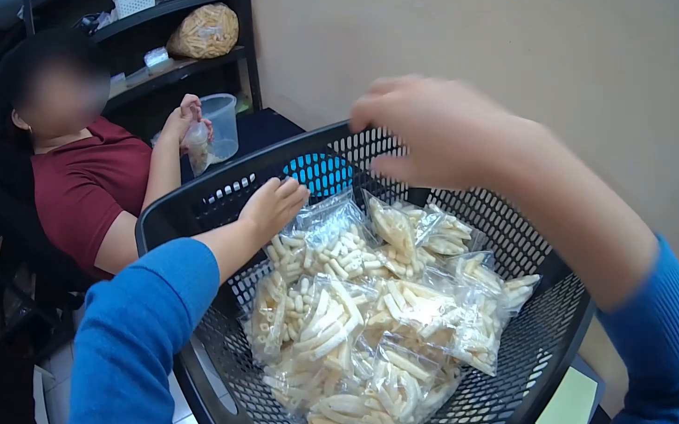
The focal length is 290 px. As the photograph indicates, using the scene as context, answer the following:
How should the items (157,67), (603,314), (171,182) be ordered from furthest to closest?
(157,67) → (171,182) → (603,314)

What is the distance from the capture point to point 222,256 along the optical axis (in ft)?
0.797

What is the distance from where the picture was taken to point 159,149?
1.454ft

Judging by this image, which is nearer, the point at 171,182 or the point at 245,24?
the point at 171,182

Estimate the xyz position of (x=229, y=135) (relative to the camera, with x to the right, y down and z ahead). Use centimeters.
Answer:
(-40.3, -29.2, 98.9)

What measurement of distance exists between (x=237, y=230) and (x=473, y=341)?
1.022 feet

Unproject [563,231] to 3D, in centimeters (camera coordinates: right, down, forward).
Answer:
(11.2, 0.6, 11.1)

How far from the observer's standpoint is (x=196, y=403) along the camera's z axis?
14.8cm

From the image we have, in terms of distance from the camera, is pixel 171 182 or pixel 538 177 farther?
pixel 171 182

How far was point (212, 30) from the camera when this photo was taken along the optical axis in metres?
0.877

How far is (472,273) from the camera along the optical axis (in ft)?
1.488

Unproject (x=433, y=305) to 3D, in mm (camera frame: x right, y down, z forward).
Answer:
(125, 122, 352)

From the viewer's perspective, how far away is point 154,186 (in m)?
0.431

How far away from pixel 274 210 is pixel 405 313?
0.708ft

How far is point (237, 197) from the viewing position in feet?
1.248

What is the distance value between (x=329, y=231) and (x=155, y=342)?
351 millimetres

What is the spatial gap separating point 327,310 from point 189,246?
0.729 ft

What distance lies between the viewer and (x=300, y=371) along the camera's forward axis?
0.348 metres

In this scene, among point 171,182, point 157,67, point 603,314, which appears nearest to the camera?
point 603,314

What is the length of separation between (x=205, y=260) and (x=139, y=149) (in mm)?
463

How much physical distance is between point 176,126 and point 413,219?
18.93 inches

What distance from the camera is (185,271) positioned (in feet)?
0.616
